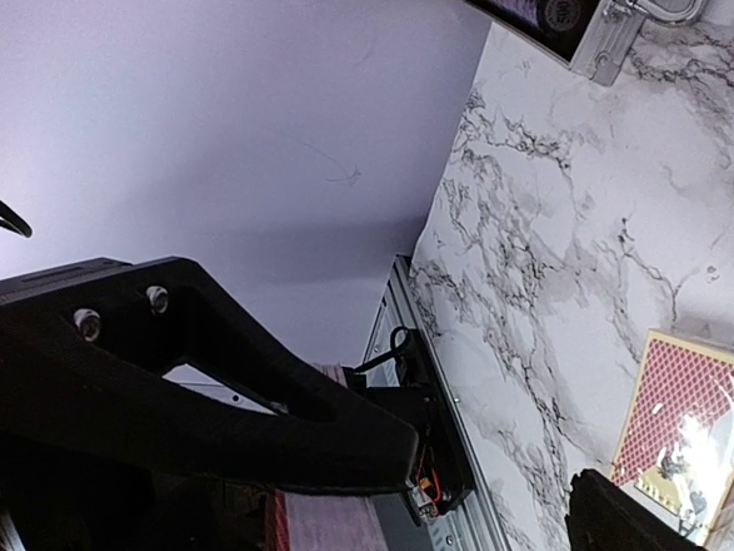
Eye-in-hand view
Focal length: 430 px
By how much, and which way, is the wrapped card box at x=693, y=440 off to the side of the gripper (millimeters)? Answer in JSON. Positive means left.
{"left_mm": -123}
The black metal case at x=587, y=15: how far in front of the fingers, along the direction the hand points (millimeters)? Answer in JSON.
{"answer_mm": 173}
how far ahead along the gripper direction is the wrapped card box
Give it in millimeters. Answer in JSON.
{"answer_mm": 34}
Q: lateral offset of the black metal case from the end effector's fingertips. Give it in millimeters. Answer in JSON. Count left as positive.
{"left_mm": -110}
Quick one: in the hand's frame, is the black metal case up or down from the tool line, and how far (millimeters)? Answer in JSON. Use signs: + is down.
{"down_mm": -139}
